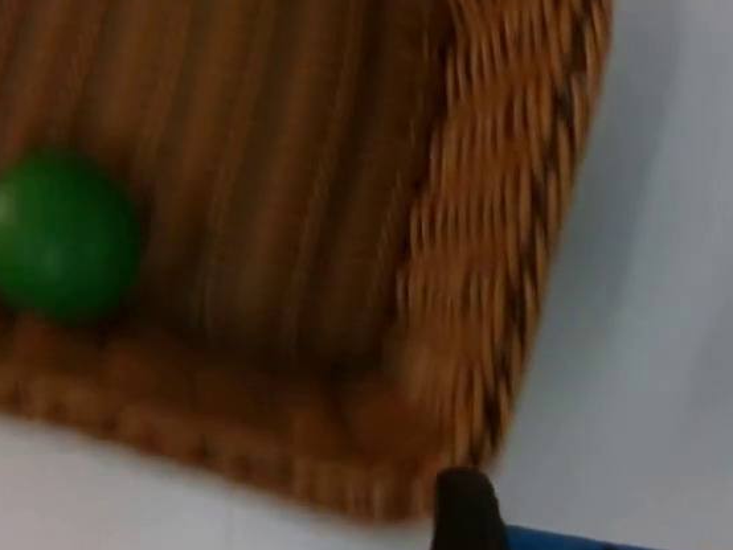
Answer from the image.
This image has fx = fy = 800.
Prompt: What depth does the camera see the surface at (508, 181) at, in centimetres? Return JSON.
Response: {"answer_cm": 22.1}

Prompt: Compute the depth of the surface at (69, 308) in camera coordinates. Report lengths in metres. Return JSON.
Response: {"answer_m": 0.220}

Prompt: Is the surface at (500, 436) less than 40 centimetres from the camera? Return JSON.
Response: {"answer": true}

